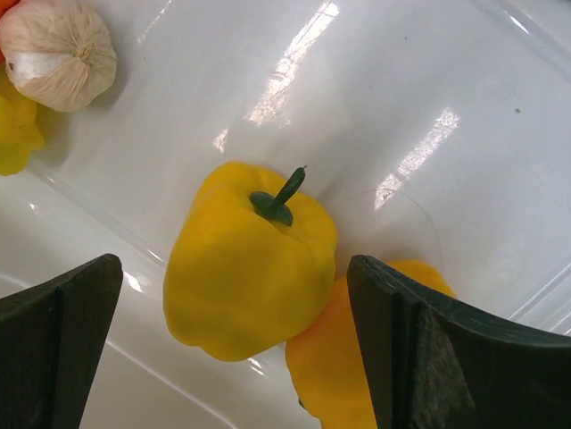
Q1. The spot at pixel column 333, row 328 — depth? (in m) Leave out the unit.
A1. 0.159

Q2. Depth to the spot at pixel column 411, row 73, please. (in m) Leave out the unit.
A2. 0.182

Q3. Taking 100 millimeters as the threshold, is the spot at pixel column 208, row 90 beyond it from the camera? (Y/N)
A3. Y.

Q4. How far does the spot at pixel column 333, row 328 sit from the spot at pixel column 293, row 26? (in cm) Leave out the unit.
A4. 13.5

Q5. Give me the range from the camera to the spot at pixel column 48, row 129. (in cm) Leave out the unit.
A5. 20.0

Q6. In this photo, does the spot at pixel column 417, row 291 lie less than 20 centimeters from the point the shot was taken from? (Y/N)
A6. Y.

